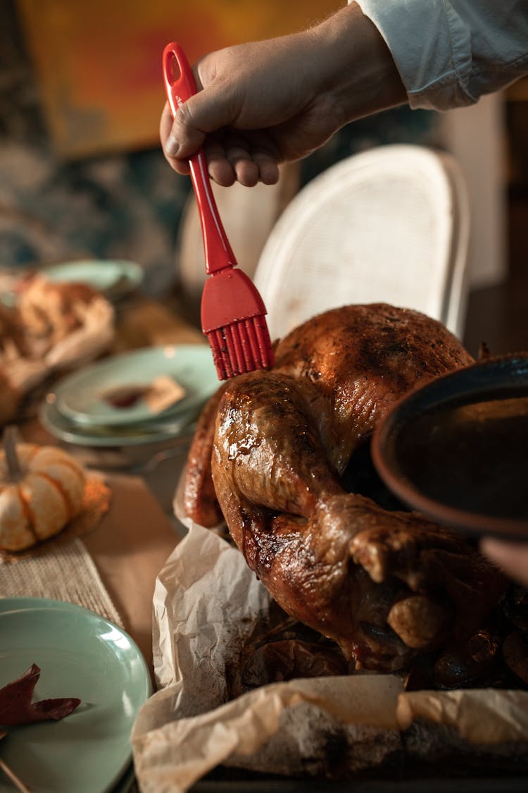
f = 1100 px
Please compute the straight-line distance between the roasted turkey seen at (307, 494) and the spot at (388, 349). In inches, please. Just the number.
5.6

How far away from the viewer does the roasted turkey sit (inches)? Just the number.
29.9

What's the camera depth reading for the spot at (388, 349) (inches)? Just the number.
32.7

Looking at this photo, what's the depth of the spot at (388, 364) (inches)? Just the number.
32.4

